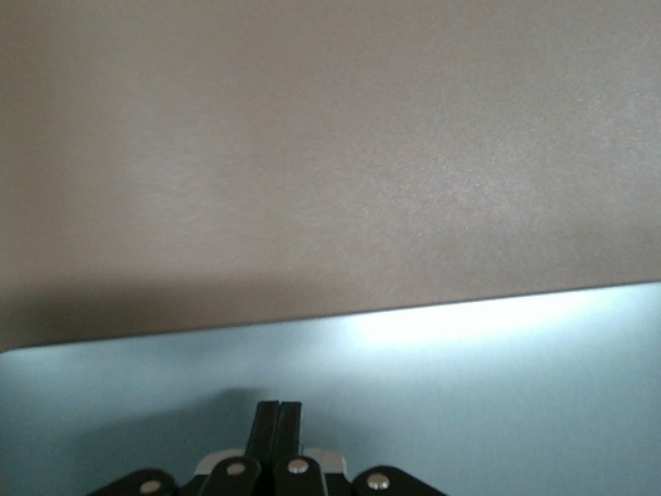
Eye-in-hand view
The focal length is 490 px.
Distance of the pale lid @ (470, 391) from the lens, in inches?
8.3 inches
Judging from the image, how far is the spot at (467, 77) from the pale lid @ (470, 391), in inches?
5.4 inches
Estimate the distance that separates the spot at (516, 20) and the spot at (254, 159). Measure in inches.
5.2 inches
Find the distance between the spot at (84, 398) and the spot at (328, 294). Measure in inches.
4.3 inches
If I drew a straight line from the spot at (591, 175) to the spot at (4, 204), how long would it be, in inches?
10.1 inches
